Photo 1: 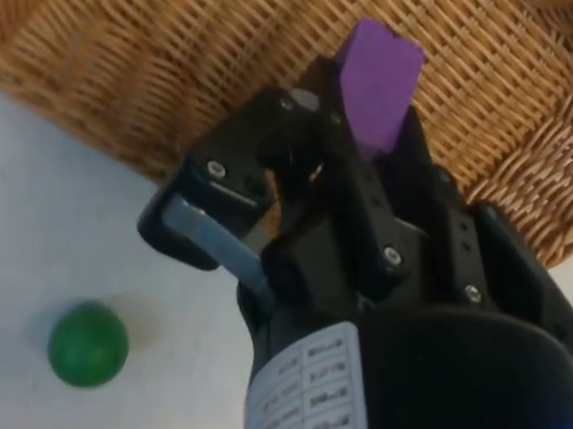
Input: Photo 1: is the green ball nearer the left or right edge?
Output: left
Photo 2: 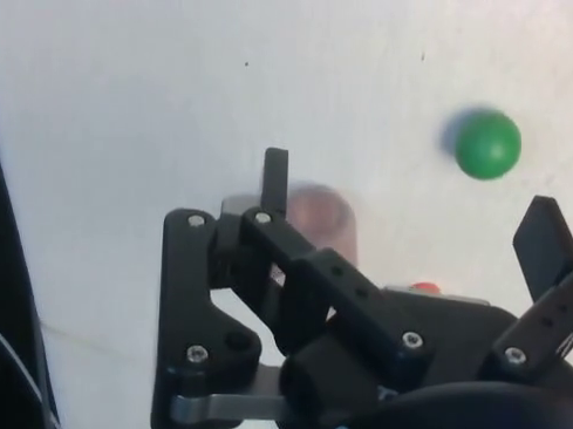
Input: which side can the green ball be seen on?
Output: right
